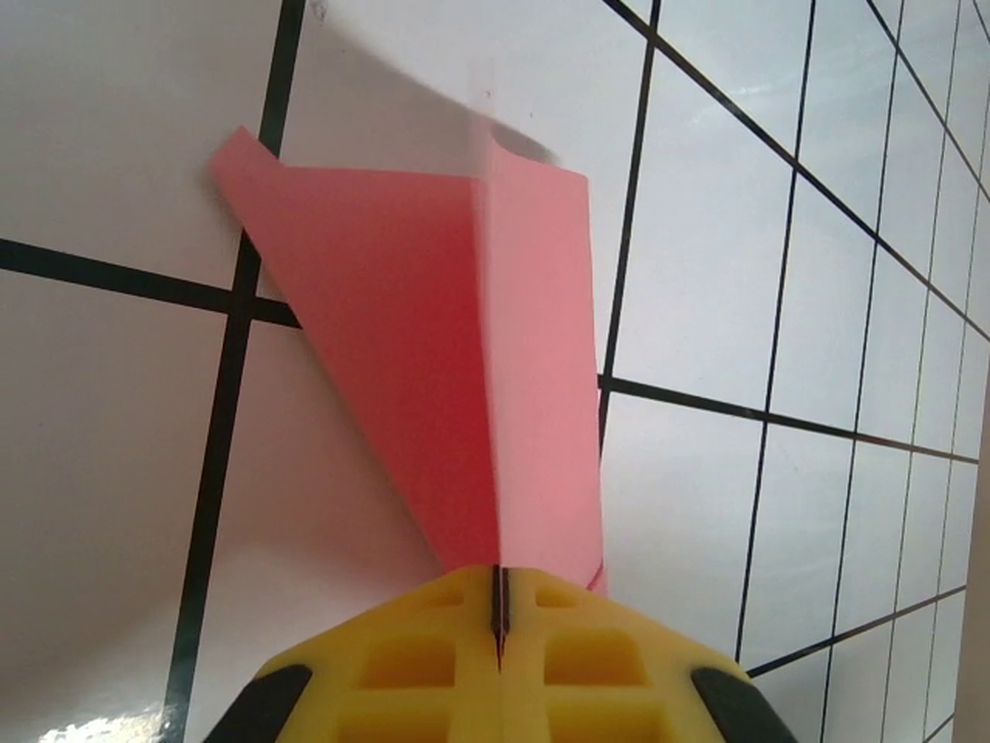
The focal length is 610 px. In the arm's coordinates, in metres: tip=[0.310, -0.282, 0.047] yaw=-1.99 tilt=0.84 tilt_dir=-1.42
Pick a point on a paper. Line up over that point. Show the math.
Paper: pixel (438, 290)
Going straight down, the gripper lands at: (368, 540)
Error right in the image ≈ 0.015 m
Error up in the image ≈ 0.049 m
Image right, in the arm's axes = (cos(yaw), sin(yaw)) = (cos(-1.99), sin(-1.99)) = (-0.407, -0.913)
Image up, in the arm's axes = (-sin(yaw), cos(yaw)) = (0.913, -0.407)
Move = error right * image right + error up * image up = 0.015 * (-0.407, -0.913) + 0.049 * (0.913, -0.407) = (0.039, -0.034) m
Goal = tip + move = (0.310, -0.282) + (0.039, -0.034) = (0.349, -0.316) m
Distance to move = sqrt(0.039^2 + (-0.034)^2) = 0.052 m
Lined up before the move (within 0.02 m)? 0.052 >= 0.02, so no
